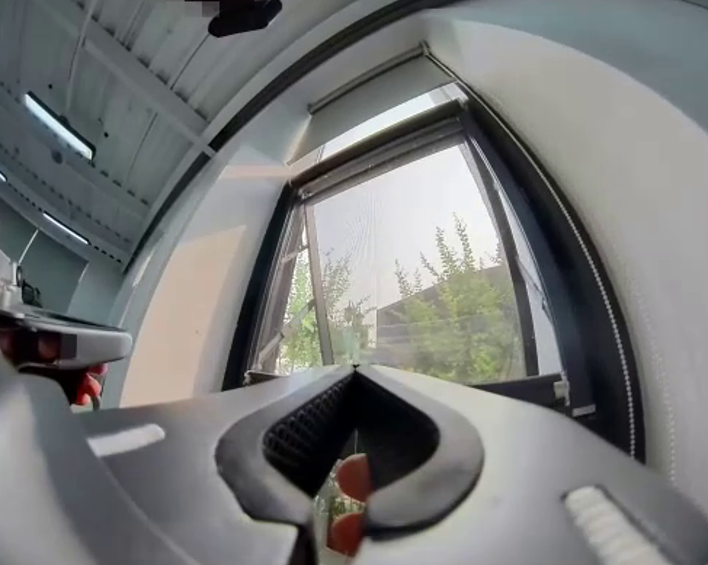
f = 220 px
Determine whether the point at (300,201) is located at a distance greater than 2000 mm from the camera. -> no
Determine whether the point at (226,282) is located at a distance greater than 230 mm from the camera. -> yes
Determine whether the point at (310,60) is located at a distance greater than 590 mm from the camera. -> yes
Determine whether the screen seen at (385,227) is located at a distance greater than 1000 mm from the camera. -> no
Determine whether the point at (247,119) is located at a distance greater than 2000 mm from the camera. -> no
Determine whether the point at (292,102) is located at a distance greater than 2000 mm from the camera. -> no
